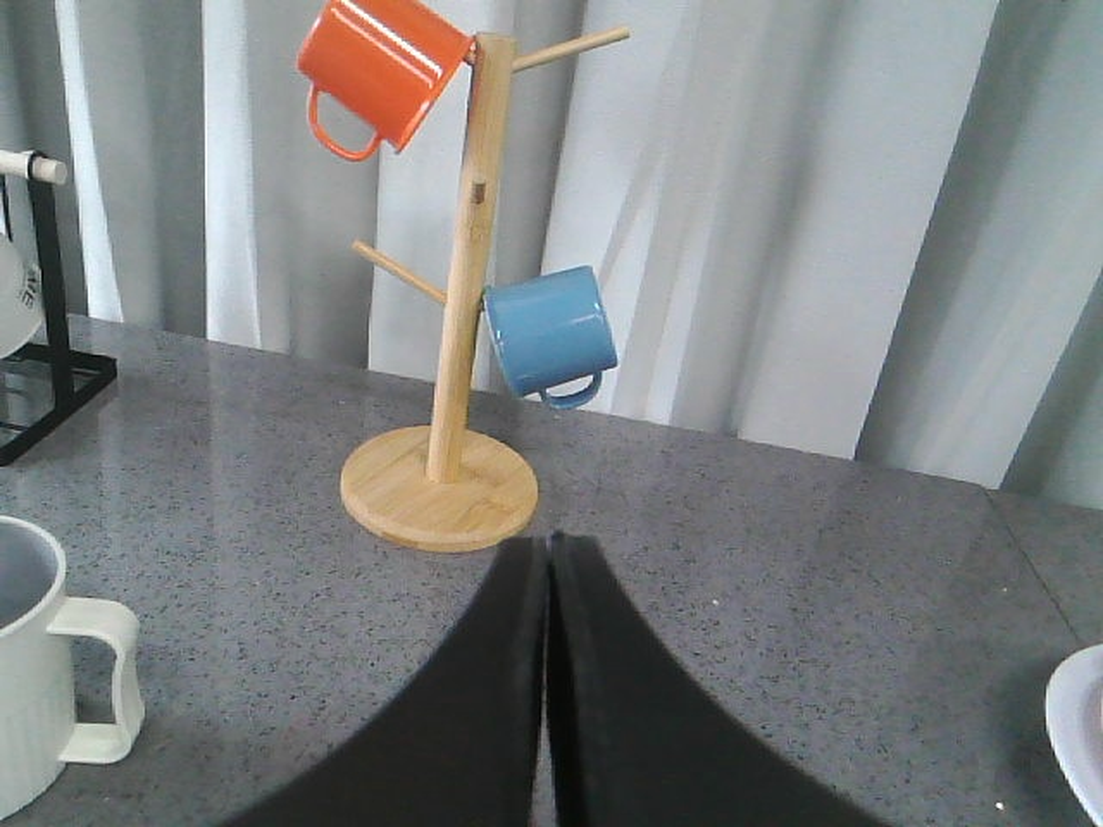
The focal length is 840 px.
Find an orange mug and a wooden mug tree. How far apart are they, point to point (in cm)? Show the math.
Orange mug: at (385, 55), depth ≈ 42.8 cm
Wooden mug tree: at (438, 486), depth ≈ 55.6 cm
Difference in the image plane ≈ 23.1 cm
Depth difference = 55.6 - 42.8 = 12.8 cm
Distance = √(difference in the image plane² + depth difference²) = √(23.1² + 12.8²) = 26.4 cm
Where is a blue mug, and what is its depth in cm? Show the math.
Pixel: (548, 326)
Edges: (497, 355), (609, 329)
Apparent size = √((609 - 497)² + (355 - 329)²) = 115 px
Real size ≈ 6.8 cm
Depth = focal length × real size / apparent size = 840 × 6.8 / 115 = 49.7 cm
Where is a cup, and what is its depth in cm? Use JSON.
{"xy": [43, 739], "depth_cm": 33.4}
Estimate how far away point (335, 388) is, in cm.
66.6
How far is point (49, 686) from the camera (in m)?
0.33
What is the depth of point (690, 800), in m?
0.06
